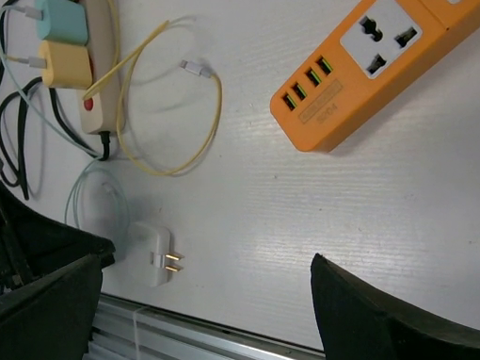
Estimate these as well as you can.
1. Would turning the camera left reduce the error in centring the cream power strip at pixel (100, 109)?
yes
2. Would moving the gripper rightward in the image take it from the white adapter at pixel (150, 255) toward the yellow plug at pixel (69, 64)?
no
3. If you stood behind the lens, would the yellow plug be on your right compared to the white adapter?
no
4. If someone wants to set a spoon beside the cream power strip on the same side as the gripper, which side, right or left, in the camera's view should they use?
right
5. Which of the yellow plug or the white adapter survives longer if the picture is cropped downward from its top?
the white adapter
